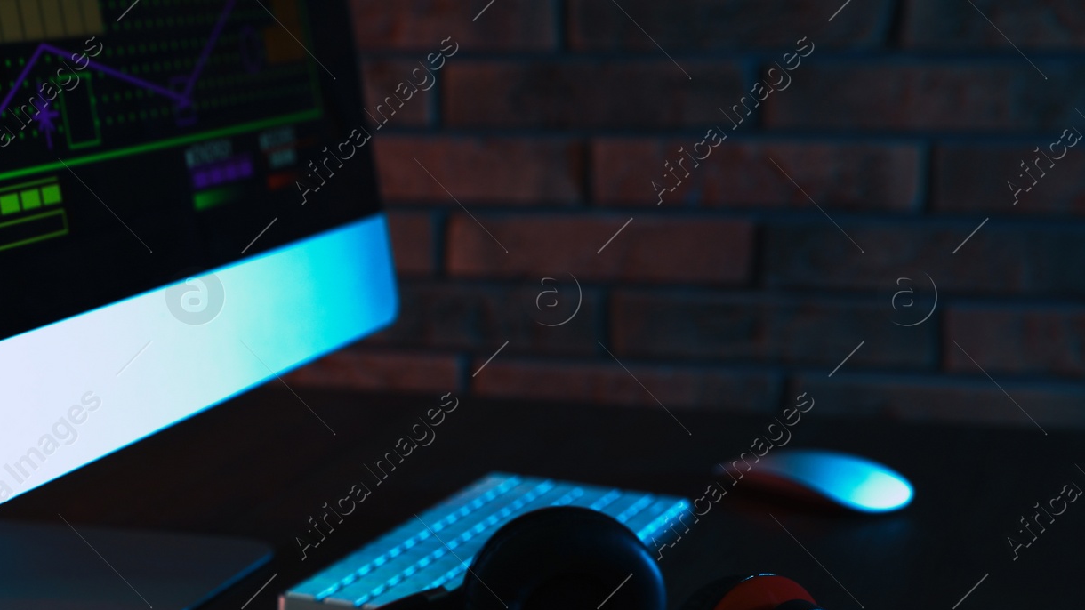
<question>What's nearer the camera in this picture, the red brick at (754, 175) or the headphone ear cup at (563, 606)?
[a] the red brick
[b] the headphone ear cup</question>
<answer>b</answer>
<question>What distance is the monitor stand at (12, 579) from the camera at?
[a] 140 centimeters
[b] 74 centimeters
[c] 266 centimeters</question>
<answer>b</answer>
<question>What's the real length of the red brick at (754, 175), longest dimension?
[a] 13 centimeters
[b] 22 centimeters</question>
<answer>b</answer>
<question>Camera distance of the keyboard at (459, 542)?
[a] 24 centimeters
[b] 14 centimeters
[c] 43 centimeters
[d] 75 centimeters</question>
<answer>d</answer>
